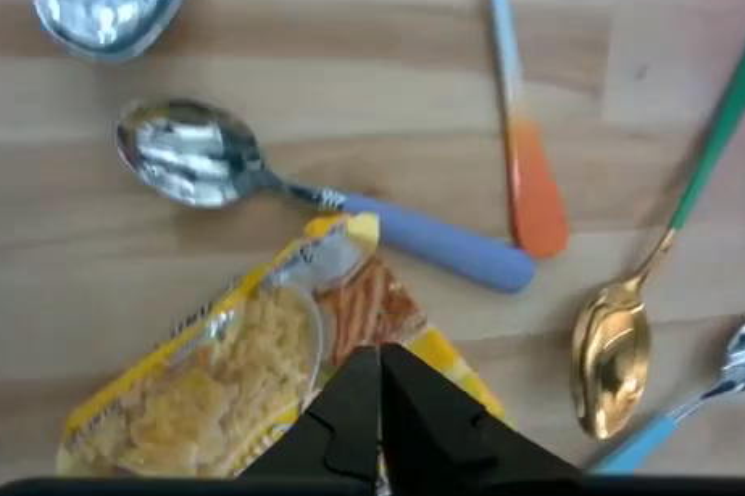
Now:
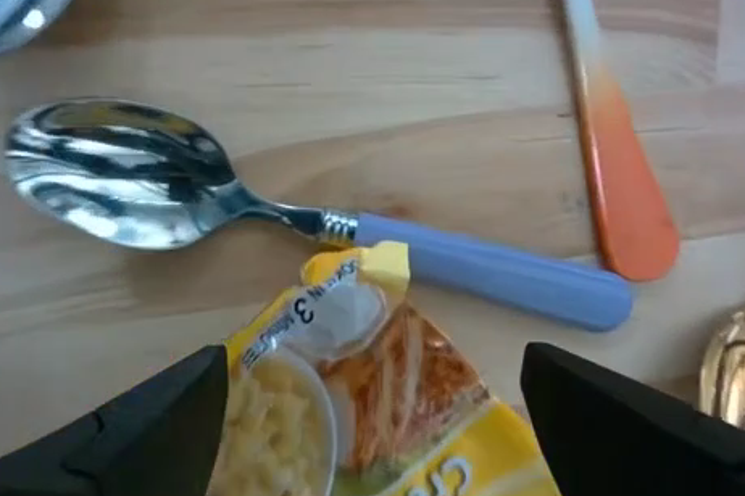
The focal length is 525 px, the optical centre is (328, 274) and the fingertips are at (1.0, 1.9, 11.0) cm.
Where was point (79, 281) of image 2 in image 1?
[145, 223]
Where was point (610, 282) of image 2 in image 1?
[518, 256]
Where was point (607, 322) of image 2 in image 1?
[515, 286]
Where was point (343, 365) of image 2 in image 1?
[330, 293]
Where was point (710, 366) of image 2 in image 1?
[583, 320]
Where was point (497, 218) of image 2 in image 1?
[444, 203]
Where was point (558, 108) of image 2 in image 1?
[491, 131]
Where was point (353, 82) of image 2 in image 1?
[351, 99]
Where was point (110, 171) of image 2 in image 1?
[183, 149]
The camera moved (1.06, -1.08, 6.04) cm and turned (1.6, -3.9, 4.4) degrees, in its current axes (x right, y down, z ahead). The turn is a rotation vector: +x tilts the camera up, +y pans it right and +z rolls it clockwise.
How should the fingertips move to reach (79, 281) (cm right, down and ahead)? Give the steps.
In image 1: (145, 223)
Lens distortion: small
Corrected for the turn = (145, 223) rotated by (-1.6, 3.9, -4.4) degrees = (182, 251)
Shift in x = 182 − 79 = 103 px
Pixels from centre = 182 − 328 = -146 px
Depth = (focal length × move right − pixels from centre × move ahead) ÷ shift = (525 × 1.06 − (-146) × 6.04) ÷ 103 = (556.5 − (-881.84)) ÷ 103 = 1438.34 ÷ 103 = 14.0 cm
Right of the camera = (x − centre x) × depth ÷ focal length = (79 − 328) × 14.0 ÷ 525 = -6.6 cm
Down from the camera = (y − centre y) × depth ÷ focal length = (281 − 274) × 14.0 ÷ 525 = 0.2 cm
Offset = (right, down, depth) − fingertips = (-6.6, 0.2, 14.0) − (1.0, 1.9, 11.0) = (-7.6, -1.7, 3.0) cm
Between the fingers? no
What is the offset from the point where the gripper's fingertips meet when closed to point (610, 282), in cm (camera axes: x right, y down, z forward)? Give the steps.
In image 1: (518, 256)
Lens distortion: small
Corrected for the turn = (518, 256) rotated by (-1.6, 3.9, -4.4) degrees = (558, 254)
Shift in x = 558 − 610 = -52 px
Pixels from centre = 558 − 328 = 230 px
Depth = (focal length × move right − pixels from centre × move ahead) ÷ shift = (525 × 1.06 − 230 × 6.04) ÷ (-52) = (556.5 − 1389.2) ÷ (-52) = -832.7 ÷ (-52) = 16.0 cm
Right of the camera = (x − centre x) × depth ÷ focal length = (610 − 328) × 16.0 ÷ 525 = 8.6 cm
Down from the camera = (y − centre y) × depth ÷ focal length = (282 − 274) × 16.0 ÷ 525 = 0.2 cm
Offset = (right, down, depth) − fingertips = (8.6, 0.2, 16.0) − (1.0, 1.9, 11.0) = (7.6, -1.7, 5.0) cm
Between the fingers? no
